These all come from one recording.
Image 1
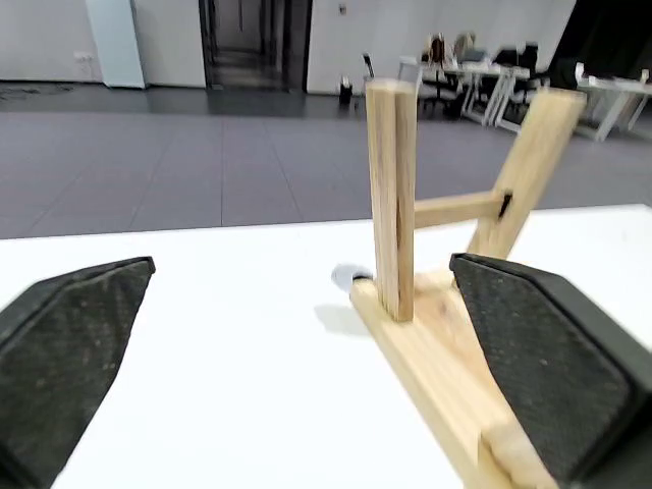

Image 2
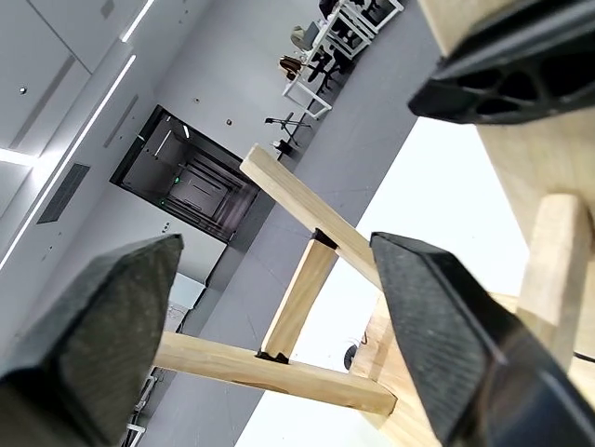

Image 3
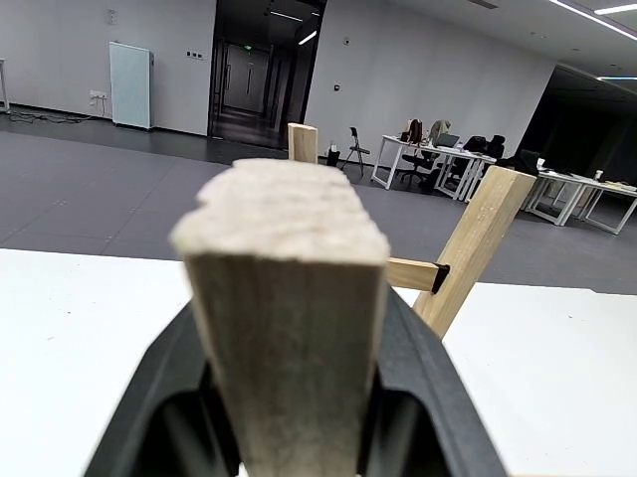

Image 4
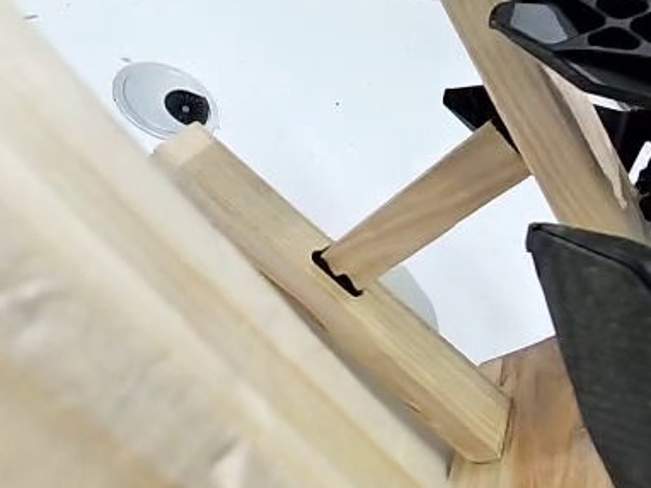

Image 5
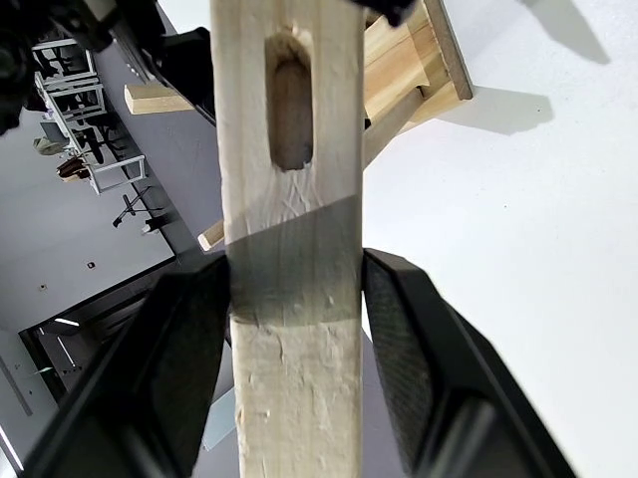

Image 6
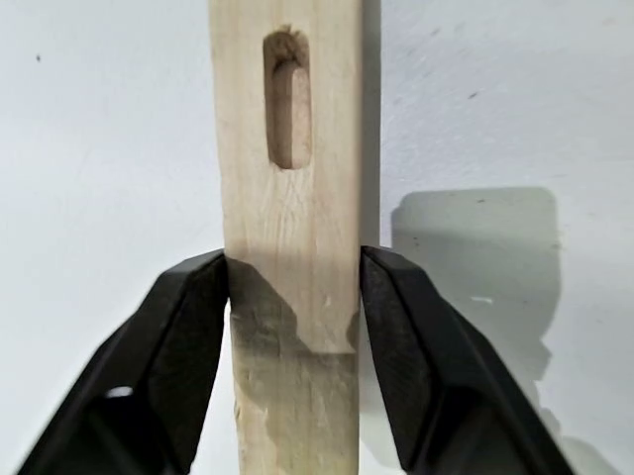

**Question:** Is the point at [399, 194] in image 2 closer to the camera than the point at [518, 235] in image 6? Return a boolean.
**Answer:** false

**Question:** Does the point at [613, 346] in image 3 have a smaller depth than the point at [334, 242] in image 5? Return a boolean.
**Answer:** false

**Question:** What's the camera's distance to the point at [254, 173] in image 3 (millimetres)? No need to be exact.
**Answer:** approximately 72 mm

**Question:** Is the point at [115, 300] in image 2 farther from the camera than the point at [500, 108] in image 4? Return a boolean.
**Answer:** false

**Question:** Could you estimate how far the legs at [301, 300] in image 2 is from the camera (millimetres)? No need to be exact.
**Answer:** approximately 244 mm

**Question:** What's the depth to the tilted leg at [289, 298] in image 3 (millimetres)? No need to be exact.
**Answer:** approximately 48 mm

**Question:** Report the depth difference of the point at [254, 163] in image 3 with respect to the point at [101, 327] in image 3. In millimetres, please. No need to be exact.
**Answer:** approximately -213 mm

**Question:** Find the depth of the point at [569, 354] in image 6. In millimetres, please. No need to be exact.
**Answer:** approximately 96 mm

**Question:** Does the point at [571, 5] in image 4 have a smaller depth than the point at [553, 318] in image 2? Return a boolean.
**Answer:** false

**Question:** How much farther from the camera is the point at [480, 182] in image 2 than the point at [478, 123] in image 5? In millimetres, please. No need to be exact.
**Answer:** 64 mm

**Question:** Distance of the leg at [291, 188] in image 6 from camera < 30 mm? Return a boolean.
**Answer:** false

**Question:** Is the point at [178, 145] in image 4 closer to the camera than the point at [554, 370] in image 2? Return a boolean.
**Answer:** false

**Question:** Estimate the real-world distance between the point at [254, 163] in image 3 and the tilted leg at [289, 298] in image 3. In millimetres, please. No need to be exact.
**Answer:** approximately 44 mm

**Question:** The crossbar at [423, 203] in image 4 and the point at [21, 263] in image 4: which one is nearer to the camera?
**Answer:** the point at [21, 263] in image 4

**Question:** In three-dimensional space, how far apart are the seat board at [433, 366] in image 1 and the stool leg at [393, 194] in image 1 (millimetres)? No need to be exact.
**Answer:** approximately 151 mm

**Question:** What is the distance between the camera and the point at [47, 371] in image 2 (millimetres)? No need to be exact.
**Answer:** approximately 47 mm

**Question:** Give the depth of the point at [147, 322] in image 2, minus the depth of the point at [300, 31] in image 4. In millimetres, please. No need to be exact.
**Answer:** -353 mm

